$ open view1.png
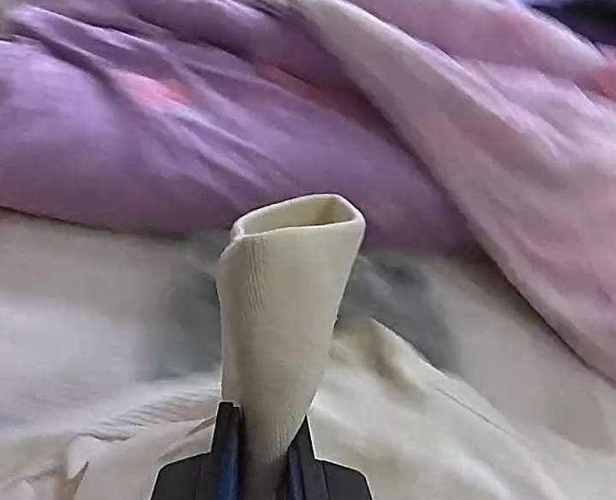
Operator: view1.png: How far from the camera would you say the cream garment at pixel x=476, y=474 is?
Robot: about 32.5 cm
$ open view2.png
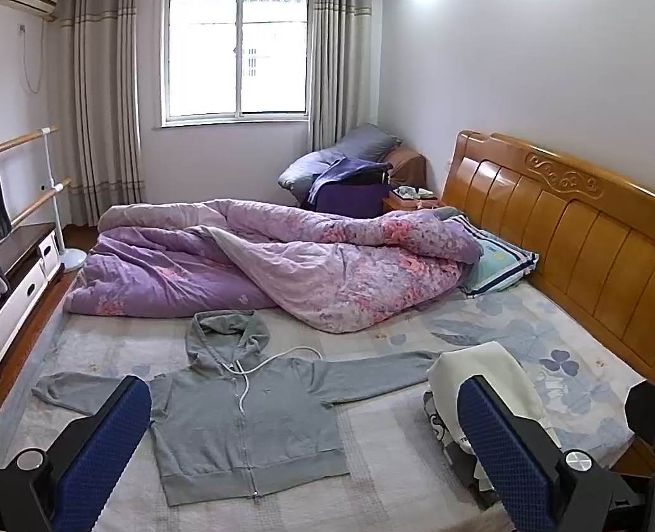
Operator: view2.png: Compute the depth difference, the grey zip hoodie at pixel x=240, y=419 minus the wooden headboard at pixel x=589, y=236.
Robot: about -40.0 cm
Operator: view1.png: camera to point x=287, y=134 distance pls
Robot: about 49.3 cm
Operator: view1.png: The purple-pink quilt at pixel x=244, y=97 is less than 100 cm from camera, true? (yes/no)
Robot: yes
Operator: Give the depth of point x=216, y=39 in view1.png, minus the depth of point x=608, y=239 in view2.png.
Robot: -54.8 cm
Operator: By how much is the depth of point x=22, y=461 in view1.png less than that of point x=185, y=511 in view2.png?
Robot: 35.0 cm
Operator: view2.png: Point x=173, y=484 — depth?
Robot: about 69.6 cm
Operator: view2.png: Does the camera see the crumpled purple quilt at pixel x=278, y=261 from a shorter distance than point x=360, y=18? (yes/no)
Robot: yes
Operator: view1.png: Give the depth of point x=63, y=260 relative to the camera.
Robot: about 44.5 cm
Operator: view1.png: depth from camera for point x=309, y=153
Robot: about 47.5 cm
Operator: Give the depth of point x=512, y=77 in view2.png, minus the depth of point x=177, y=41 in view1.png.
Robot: 112.1 cm
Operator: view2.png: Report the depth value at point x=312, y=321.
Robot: about 129.6 cm
